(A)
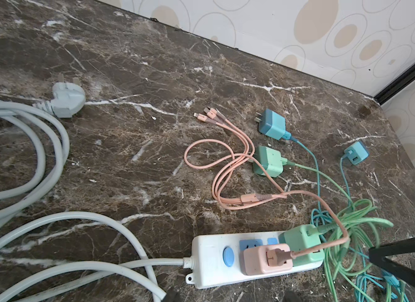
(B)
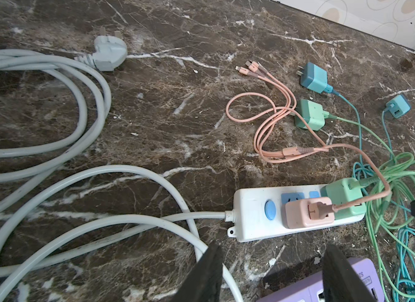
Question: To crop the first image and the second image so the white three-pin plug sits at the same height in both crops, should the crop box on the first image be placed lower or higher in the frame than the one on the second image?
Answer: lower

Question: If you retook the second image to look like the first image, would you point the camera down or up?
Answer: up

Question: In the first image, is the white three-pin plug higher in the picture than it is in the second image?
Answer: no

